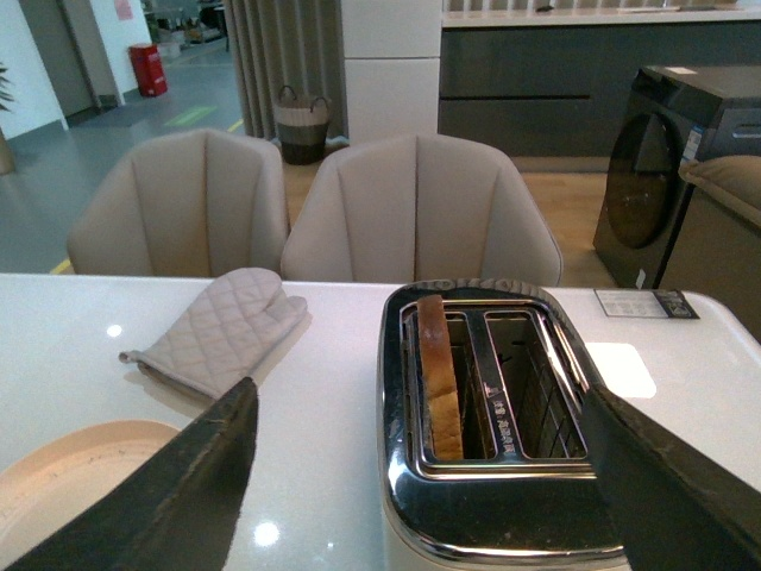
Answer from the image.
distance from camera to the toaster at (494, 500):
250 millimeters
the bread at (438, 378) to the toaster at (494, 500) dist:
81 millimeters
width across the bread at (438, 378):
21 millimeters
